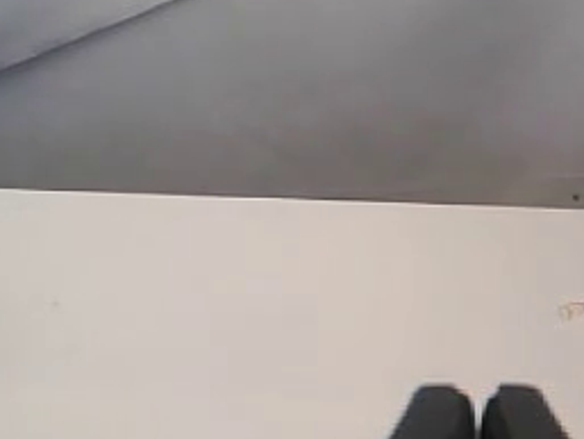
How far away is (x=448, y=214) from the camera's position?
27.31 inches

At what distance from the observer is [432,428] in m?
0.103

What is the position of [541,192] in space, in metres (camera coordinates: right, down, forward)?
(0.228, -0.025, 1.006)

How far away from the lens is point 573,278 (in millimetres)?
611

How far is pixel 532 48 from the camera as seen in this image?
3.131 ft

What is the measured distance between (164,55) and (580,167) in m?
0.382

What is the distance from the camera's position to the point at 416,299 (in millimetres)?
600

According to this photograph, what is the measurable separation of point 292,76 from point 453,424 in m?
0.908

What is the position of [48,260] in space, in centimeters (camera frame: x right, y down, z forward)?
(-13.6, 2.3, 66.6)

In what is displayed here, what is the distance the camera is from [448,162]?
1008mm

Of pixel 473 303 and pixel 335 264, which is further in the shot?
pixel 335 264

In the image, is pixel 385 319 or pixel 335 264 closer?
pixel 385 319

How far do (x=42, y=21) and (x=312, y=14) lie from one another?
9.20 inches

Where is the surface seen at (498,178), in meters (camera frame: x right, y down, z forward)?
(0.187, -0.037, 1.006)

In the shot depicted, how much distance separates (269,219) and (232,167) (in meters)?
0.345

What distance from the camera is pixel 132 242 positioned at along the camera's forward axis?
683 millimetres

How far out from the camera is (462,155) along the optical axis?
1.004 metres

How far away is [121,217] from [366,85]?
1.122 feet

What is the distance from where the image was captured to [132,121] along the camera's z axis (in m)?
1.041

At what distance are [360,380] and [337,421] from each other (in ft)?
0.112
